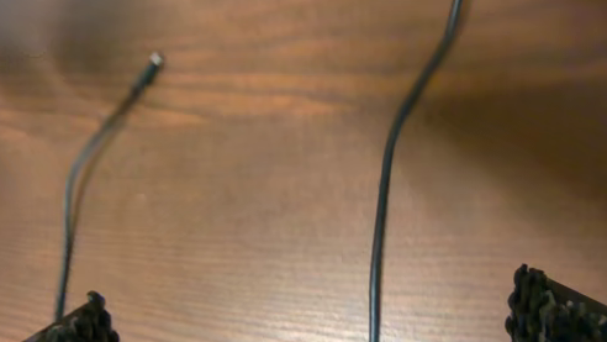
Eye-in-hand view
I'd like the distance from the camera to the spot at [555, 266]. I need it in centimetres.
20.3 cm
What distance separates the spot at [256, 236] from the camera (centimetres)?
25.9 cm
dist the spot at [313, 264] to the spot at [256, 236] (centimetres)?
4.3 cm
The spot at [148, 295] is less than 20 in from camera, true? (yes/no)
yes
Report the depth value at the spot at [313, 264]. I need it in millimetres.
244 mm
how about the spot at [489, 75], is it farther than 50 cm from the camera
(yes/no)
no
